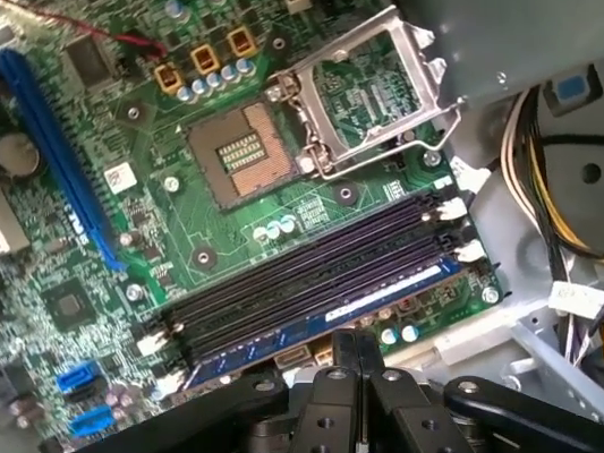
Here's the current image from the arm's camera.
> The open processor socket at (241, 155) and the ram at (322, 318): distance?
8.3 cm.
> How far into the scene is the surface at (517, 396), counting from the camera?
10.4 cm.
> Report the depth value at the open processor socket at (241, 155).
20.9 cm.
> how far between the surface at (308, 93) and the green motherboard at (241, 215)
6.4 cm.
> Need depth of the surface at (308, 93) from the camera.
19.8 cm.
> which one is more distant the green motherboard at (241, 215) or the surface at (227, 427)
The green motherboard at (241, 215).
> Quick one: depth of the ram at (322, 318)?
19.7 cm.
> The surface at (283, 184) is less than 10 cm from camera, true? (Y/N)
N.
